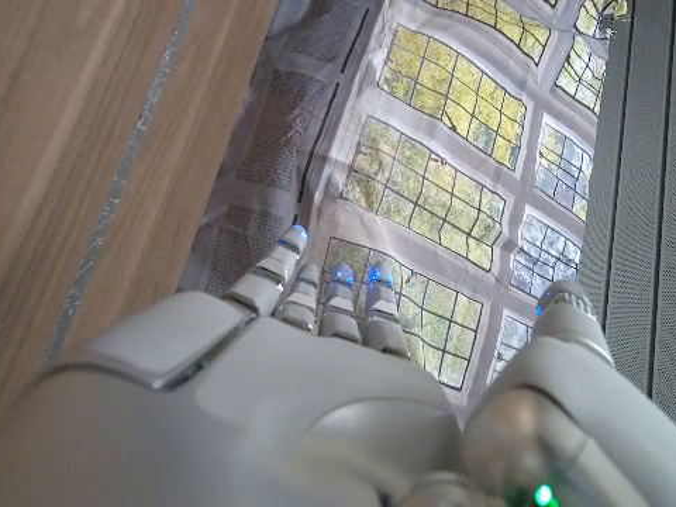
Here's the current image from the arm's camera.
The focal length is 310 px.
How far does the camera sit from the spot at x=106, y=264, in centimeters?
From the lens, the spot at x=106, y=264 is about 31.7 centimeters away.
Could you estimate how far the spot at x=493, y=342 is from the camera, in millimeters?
Looking through the camera, the spot at x=493, y=342 is about 597 millimeters away.
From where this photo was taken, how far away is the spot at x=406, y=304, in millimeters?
From the lens, the spot at x=406, y=304 is about 523 millimeters away.
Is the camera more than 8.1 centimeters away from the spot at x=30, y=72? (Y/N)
Y
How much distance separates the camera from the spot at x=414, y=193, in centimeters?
The z-distance from the camera to the spot at x=414, y=193 is 57.2 centimeters.
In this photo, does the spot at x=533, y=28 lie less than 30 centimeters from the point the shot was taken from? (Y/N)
N
